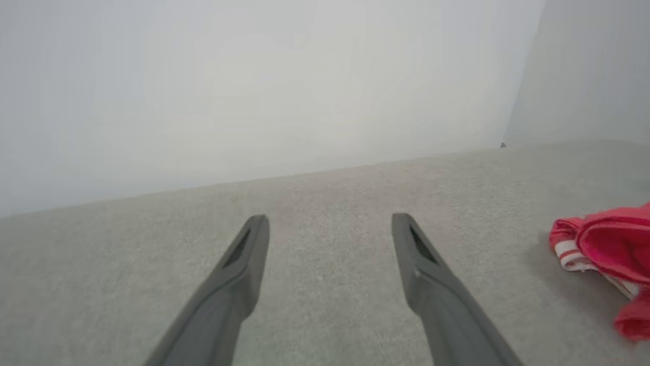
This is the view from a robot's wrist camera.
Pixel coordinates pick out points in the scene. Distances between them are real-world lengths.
Q: How far would I have to move to get from the spot at (204, 45) to the spot at (116, 83) in a straight line? Reply in plain English.
A: Just about 12.7 cm.
Q: Is it more than 70 cm from the camera to the pale wall at pixel (215, 66)? (Use 'None' if it's out of view.)
A: no
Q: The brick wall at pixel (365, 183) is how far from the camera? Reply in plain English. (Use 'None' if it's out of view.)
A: None
